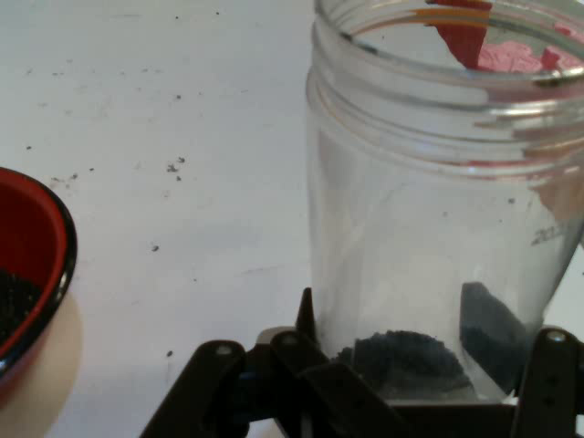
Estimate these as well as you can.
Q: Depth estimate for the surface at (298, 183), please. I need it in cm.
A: 35.6
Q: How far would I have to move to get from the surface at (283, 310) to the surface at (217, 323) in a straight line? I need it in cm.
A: 3.4
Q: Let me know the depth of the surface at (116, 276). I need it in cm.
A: 30.1
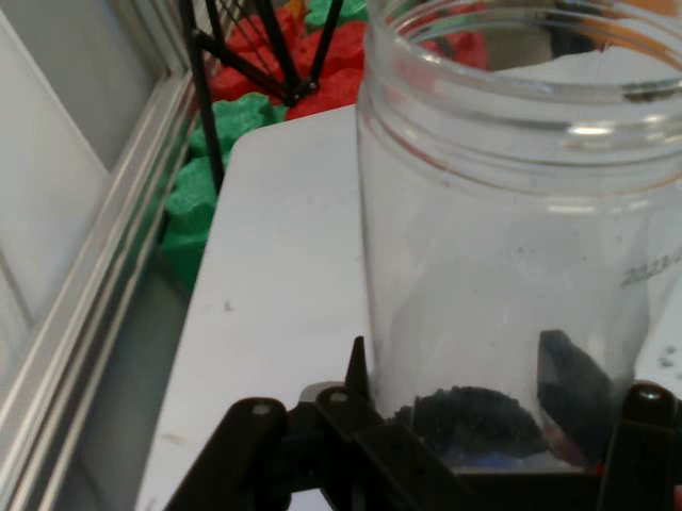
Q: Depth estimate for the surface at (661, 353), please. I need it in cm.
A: 41.0
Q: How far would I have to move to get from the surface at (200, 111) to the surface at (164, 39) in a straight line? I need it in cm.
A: 32.3
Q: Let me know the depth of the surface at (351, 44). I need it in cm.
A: 99.9
